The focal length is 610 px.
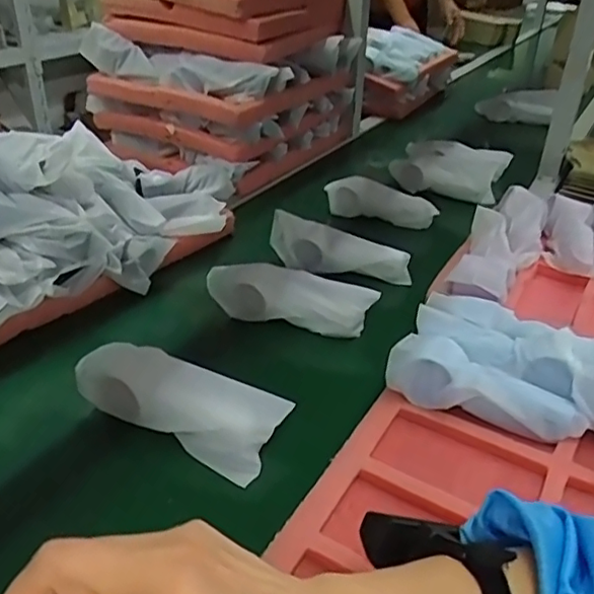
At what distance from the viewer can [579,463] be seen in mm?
522

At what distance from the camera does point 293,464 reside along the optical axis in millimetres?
789

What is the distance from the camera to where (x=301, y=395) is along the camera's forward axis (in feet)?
2.54

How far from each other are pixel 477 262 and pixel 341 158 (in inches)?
28.39

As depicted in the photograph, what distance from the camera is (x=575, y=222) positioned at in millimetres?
847

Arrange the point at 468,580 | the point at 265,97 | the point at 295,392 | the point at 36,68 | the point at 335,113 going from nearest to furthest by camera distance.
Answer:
the point at 468,580
the point at 295,392
the point at 265,97
the point at 335,113
the point at 36,68

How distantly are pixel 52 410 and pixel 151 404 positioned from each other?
277mm

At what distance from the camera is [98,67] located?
1.08 m

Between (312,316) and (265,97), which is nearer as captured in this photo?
(312,316)

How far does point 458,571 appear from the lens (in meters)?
0.33

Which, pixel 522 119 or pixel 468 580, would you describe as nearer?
pixel 468 580

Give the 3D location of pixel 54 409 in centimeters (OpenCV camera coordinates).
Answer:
(-30.6, 14.1, 76.4)

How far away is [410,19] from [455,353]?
5.430 ft

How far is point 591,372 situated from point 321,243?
1.228 feet

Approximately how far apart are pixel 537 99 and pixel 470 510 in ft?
4.23

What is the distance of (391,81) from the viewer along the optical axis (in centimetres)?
138.8

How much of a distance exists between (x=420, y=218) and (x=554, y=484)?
0.52 m

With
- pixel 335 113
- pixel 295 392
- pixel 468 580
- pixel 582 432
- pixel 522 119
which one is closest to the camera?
pixel 468 580

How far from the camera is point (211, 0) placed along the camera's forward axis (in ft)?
3.11

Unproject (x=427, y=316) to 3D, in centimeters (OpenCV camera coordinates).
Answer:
(13.2, 2.0, 61.7)

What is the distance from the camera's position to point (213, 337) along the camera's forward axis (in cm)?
79.5

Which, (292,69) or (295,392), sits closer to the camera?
(295,392)

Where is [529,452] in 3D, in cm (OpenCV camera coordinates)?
(20.4, 13.6, 53.1)
